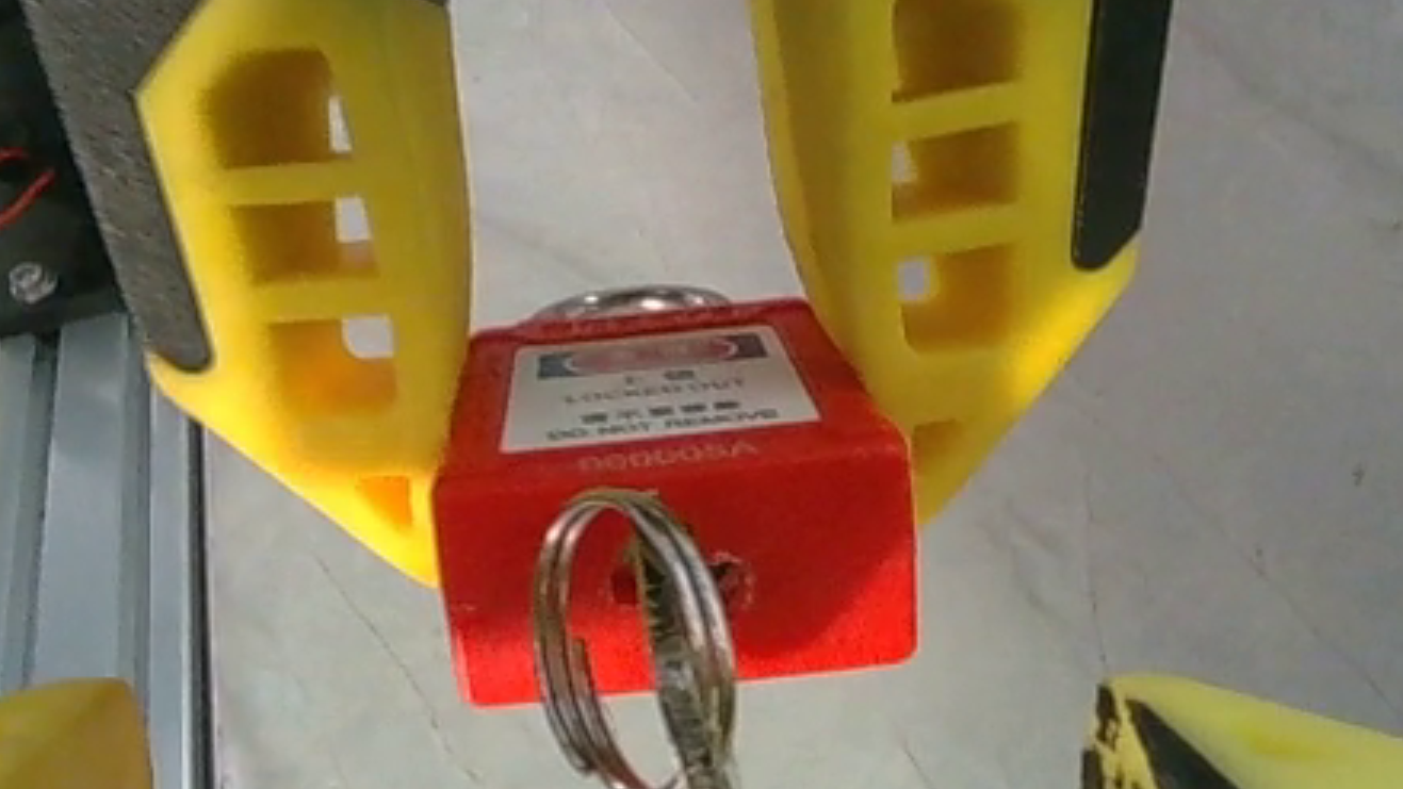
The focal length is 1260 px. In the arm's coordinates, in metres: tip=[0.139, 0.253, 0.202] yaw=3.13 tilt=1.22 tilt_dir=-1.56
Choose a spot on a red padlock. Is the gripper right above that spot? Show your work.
Red padlock: pixel (733, 413)
Spot straight below the gripper: (615, 745)
Error right in the image ≈ 0.011 m
Error up in the image ≈ 0.026 m
Image right, in the arm's axes = (cos(yaw), sin(yaw)) = (cos(3.13), sin(3.13)) = (-1.000, 0.012)
Image up, in the arm's axes = (-sin(yaw), cos(yaw)) = (-0.012, -1.000)
Move = error right × image right + error up × image up = 0.011 × (-1.000, 0.012) + 0.026 × (-0.012, -1.000) = (-0.011, -0.026) m
Goal = tip + move = (0.139, 0.253) + (-0.011, -0.026) = (0.128, 0.227) m
Length of the move = √((-0.011)² + (-0.026)²) = 0.028 m
Lined up (within 0.02 m)? 0.028 ≥ 0.02, so no
